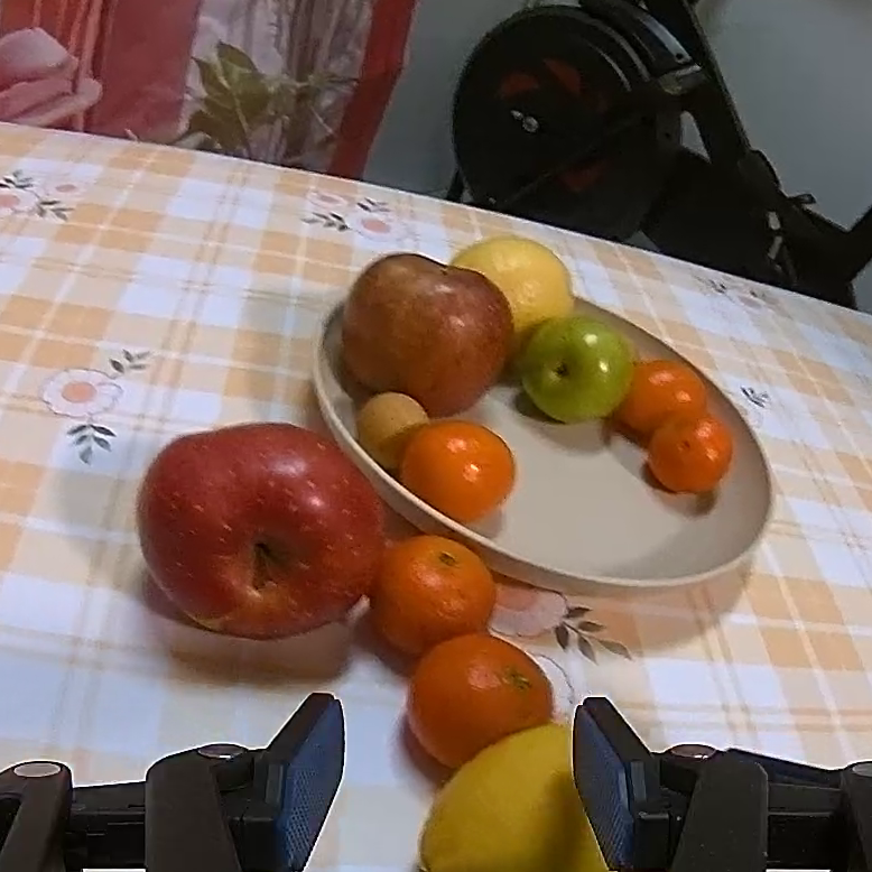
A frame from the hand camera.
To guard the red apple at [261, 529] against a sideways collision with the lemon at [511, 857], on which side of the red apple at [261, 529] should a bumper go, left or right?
right

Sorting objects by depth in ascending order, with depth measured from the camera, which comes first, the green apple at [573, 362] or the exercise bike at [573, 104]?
the green apple

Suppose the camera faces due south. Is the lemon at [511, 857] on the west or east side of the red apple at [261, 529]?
west

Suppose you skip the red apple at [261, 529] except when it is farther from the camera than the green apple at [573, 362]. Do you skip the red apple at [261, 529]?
yes

